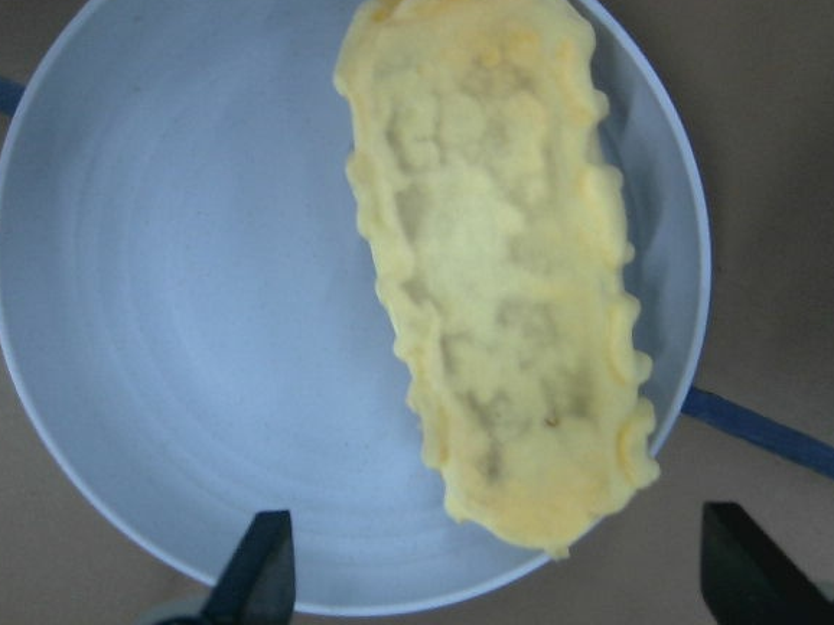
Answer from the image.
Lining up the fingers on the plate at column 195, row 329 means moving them 0.089 metres left and 0.036 metres up.
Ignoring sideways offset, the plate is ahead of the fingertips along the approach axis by 0.053 metres.
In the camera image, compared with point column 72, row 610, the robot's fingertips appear higher.
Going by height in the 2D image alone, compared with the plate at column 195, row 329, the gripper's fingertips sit lower.
